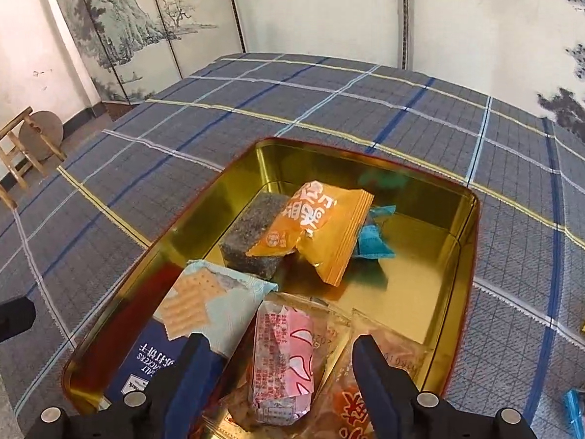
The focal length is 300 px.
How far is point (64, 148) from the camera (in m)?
2.096
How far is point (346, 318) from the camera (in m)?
0.175
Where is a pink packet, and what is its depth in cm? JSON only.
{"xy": [282, 373], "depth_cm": 11.8}
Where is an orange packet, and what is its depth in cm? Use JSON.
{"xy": [320, 222], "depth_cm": 17.3}
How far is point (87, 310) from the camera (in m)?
0.218
